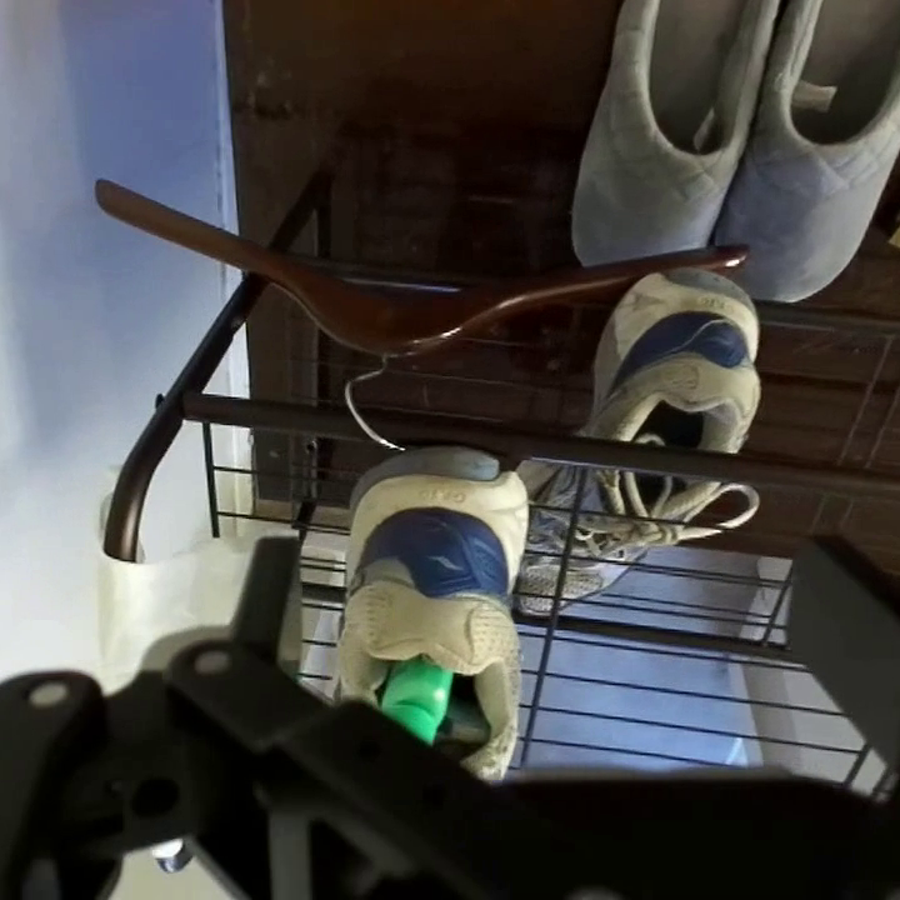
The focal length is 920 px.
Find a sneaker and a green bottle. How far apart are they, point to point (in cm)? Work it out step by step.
Sneaker: at (435, 588), depth ≈ 37.6 cm
Green bottle: at (416, 699), depth ≈ 37.6 cm
Difference across the image ≈ 4.6 cm
Depth difference = 37.6 - 37.6 = 0.0 cm
Straight-line distance = √(difference across the image² + depth difference²) = √(4.6² + 0.0²) = 4.6 cm
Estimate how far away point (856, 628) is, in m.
0.14
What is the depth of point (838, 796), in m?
0.09
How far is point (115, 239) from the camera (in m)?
1.06
